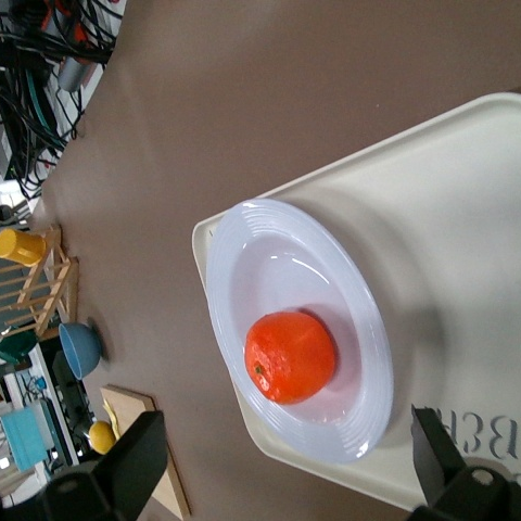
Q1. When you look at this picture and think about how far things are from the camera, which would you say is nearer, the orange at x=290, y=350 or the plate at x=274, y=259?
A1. The orange.

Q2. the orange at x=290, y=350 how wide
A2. 7.0 cm.

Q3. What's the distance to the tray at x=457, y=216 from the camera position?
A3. 24.1 cm.

